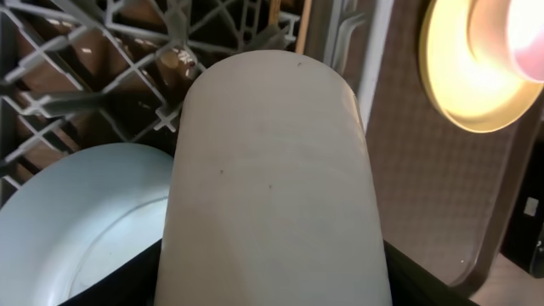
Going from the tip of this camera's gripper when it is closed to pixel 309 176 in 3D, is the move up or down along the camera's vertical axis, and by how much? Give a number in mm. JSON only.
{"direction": "up", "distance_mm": 28}

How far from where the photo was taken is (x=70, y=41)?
184 millimetres

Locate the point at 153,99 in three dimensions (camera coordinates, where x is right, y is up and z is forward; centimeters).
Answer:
(-9.4, 4.2, 21.3)

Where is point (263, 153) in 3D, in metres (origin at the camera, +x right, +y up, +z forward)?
(-0.003, 0.000, 0.072)

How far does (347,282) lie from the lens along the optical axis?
0.06m

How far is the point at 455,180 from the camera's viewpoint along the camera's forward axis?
33.0cm

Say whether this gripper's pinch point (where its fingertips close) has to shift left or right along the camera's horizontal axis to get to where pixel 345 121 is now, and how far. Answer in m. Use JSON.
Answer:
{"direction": "right", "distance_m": 0.023}

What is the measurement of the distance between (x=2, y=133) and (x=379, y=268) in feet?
0.78

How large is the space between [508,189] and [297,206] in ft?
1.38

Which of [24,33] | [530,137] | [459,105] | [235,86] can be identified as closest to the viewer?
[235,86]

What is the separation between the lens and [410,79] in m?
0.28

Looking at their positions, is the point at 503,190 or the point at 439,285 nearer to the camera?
the point at 439,285

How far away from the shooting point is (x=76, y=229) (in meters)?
0.12

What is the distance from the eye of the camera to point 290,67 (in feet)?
0.28

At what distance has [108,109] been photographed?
0.20 metres

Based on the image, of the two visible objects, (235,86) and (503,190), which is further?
(503,190)

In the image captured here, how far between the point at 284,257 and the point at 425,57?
0.28 meters

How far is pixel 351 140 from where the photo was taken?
85mm

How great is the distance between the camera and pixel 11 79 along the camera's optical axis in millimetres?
176

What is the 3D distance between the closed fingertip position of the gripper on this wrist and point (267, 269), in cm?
3.7

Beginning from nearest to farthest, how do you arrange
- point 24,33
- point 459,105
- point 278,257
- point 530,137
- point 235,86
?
point 278,257 → point 235,86 → point 24,33 → point 459,105 → point 530,137

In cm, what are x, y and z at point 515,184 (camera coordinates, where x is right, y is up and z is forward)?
(31.4, -4.1, 35.6)

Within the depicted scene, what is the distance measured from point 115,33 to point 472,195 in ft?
1.36

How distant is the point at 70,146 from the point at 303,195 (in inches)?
8.34

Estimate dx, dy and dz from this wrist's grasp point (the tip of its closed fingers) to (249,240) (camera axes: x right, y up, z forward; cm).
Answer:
(-0.5, 1.4, -3.3)

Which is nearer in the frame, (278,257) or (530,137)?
(278,257)

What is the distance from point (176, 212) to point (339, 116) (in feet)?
0.18
